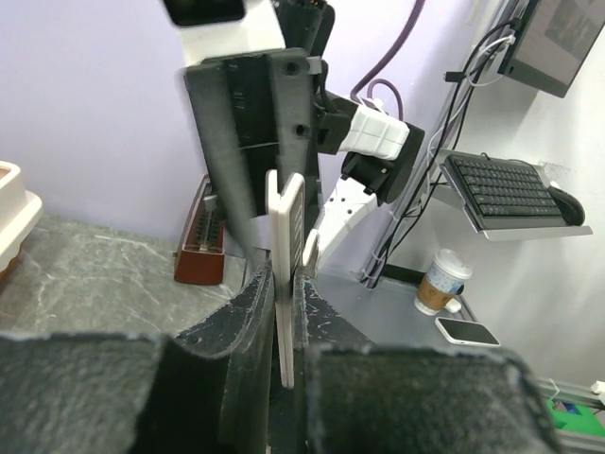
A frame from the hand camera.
(1) How far does the camera sit from the clip near (286, 245)?
Solution: Around 129 mm
(2) How long would a straight line from pixel (467, 26) to the clip near (286, 245) be?
Solution: Around 730 mm
(3) Say the depth of pixel (362, 200).
Solution: Around 553 mm
